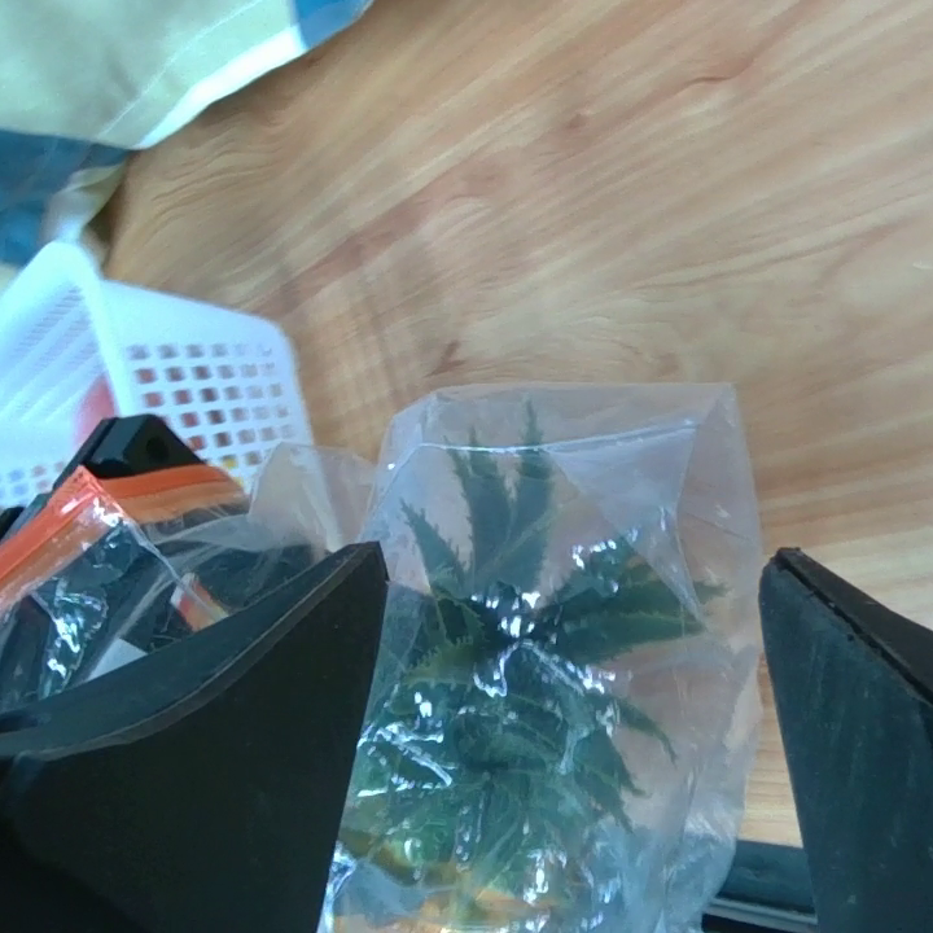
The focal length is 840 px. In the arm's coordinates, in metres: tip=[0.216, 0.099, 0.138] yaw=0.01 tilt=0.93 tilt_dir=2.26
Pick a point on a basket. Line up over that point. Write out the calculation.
Basket: pixel (192, 360)
Where the gripper would land: (857, 451)
Error right in the picture ≈ -0.269 m
Error up in the picture ≈ 0.018 m
Picture right, in the arm's axes = (cos(yaw), sin(yaw)) = (cos(0.01), sin(0.01)) = (1.000, 0.010)
Picture up, in the arm's axes = (-sin(yaw), cos(yaw)) = (-0.010, 1.000)
Move = error right · picture right + error up · picture up = -0.269 · (1.000, 0.010) + 0.018 · (-0.010, 1.000) = (-0.269, 0.015) m
New position = tip + move = (0.216, 0.099) + (-0.269, 0.015) = (-0.053, 0.114) m
Distance to move = √((-0.269)² + 0.015²) = 0.269 m
Lined up before the move (within 0.02 m)? 0.269 ≥ 0.02, so no
